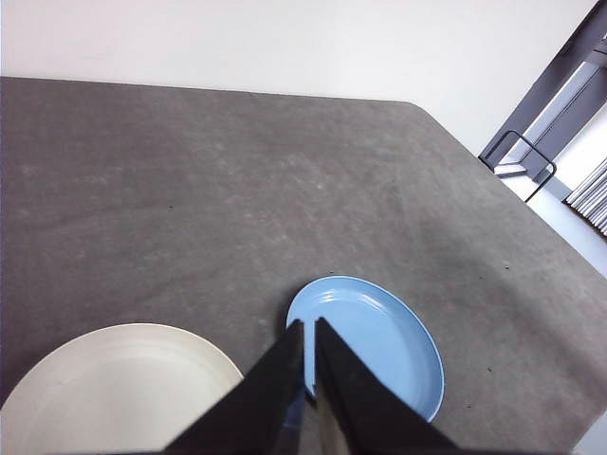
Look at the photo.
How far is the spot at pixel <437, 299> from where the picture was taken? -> about 65.2 cm
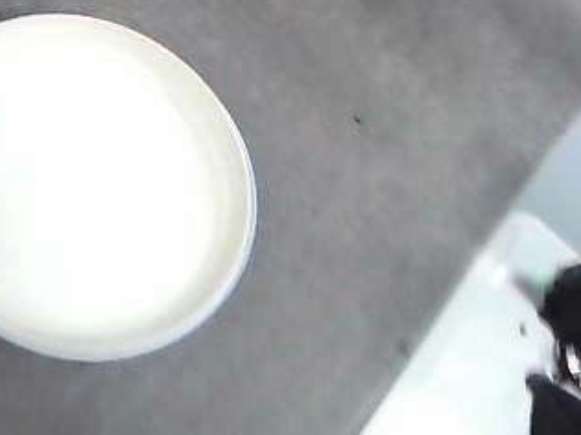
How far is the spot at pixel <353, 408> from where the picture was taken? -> about 52.5 cm
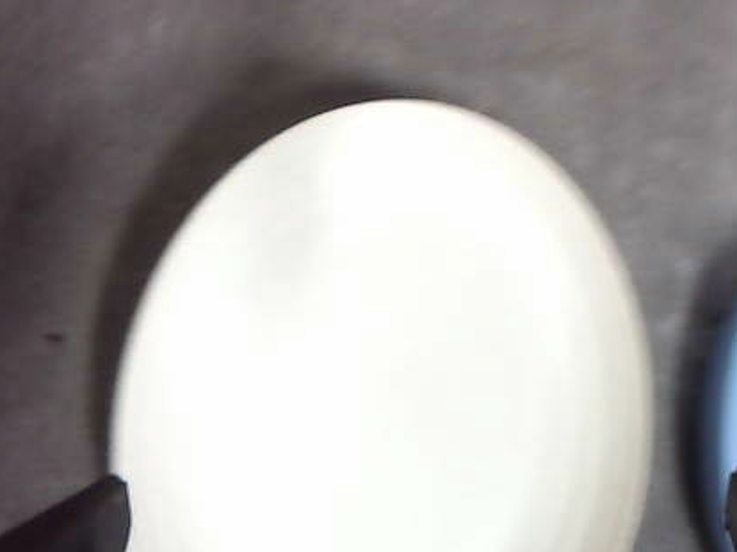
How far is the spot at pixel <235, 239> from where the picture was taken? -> about 22.9 cm
